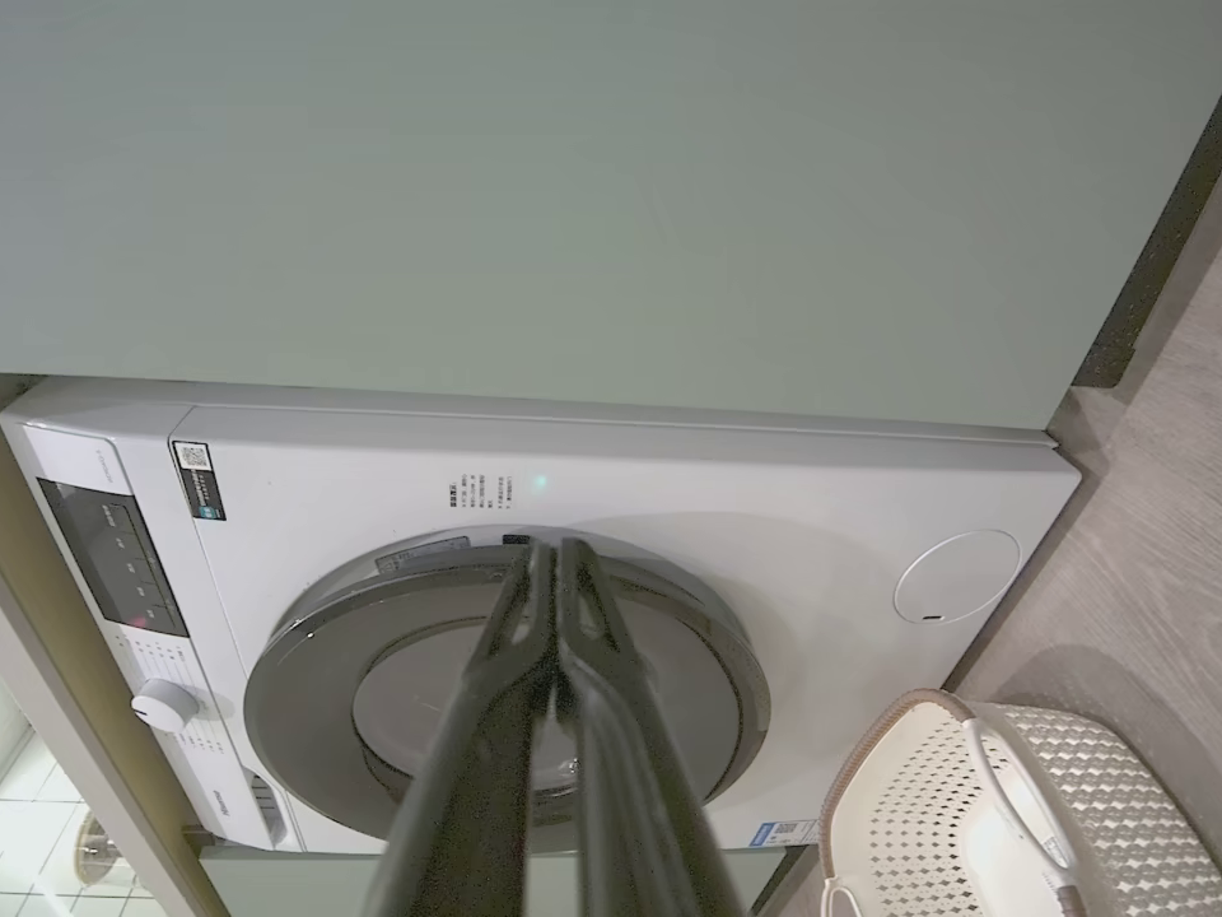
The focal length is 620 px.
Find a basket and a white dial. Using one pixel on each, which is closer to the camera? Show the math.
Basket: pixel (1030, 836), depth ≈ 36.8 cm
White dial: pixel (164, 704), depth ≈ 57.5 cm
Compare the depths: 36.8 < 57.5
Closer: basket
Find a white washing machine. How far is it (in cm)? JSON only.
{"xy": [294, 524], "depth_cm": 46.2}
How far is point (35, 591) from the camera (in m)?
0.502
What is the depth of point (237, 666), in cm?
56.1
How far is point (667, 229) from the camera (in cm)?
36.5
